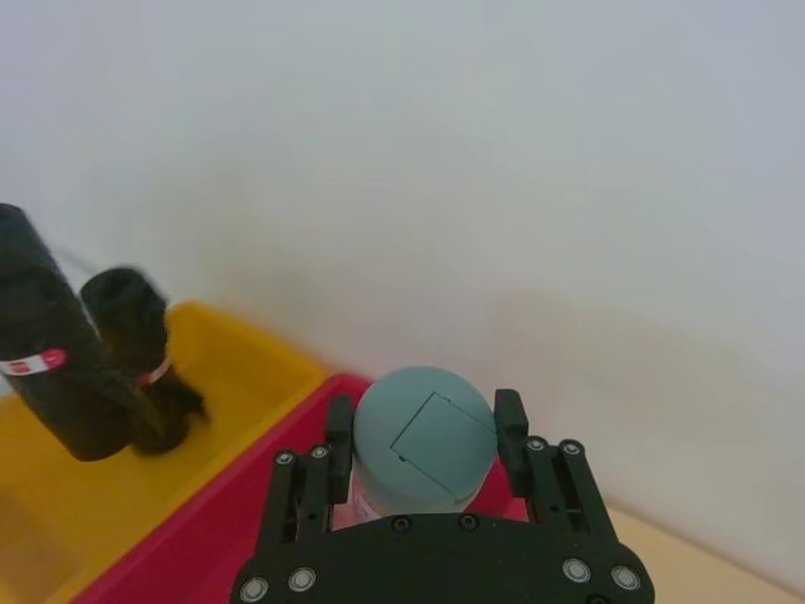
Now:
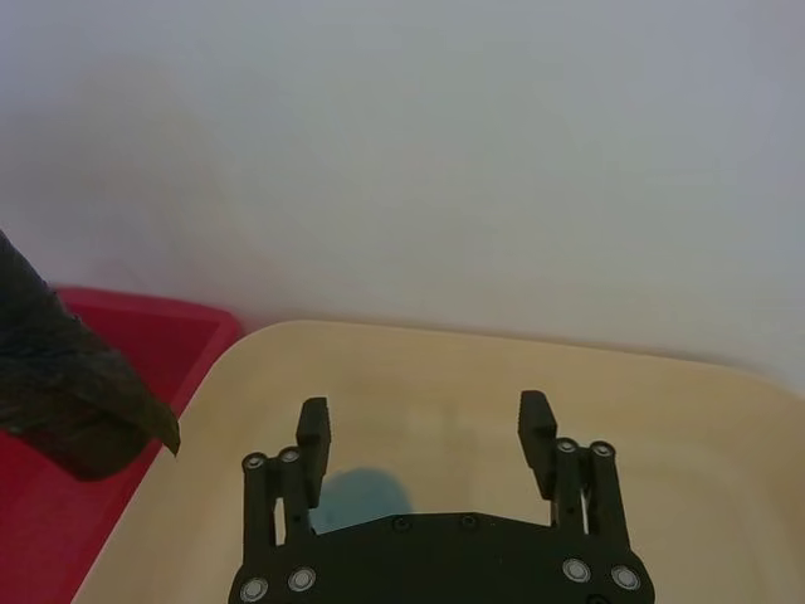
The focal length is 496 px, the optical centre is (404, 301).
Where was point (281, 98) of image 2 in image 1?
[713, 331]
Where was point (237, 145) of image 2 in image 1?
[634, 347]
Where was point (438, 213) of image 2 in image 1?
out of view
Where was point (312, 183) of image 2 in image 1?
[696, 403]
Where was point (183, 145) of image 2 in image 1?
[575, 327]
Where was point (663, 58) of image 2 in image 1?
out of view
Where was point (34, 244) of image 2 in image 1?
[370, 342]
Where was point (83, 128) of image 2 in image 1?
[486, 284]
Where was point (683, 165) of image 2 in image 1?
out of view
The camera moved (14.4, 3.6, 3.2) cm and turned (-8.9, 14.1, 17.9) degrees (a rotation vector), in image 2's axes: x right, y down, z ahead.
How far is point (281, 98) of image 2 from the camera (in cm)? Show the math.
Match in image 1: (713, 331)
Lens distortion: small
Corrected for the turn = (713, 331) rotated by (8.9, -14.1, -17.9) degrees = (552, 186)
Disparity in x = 552 − 281 = 271 px
Pixels from centre = 552 − 404 = 148 px
Depth = (focal length × move right − pixels from centre × move ahead) / disparity = (496 × 14.4 − 148 × 3.2) / 271 = (7142.4 − 473.6) / 271 = 6668.8 / 271 = 24.6 cm
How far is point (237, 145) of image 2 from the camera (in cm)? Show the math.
Match in image 1: (634, 347)
Lens distortion: small
Corrected for the turn = (634, 347) rotated by (8.9, -14.1, -17.9) degrees = (492, 220)
Disparity in x = 492 − 237 = 255 px
Pixels from centre = 492 − 404 = 88 px
Depth = (focal length × move right − pixels from centre × move ahead) / disparity = (496 × 14.4 − 88 × 3.2) / 255 = (7142.4 − 281.6) / 255 = 6860.8 / 255 = 26.9 cm
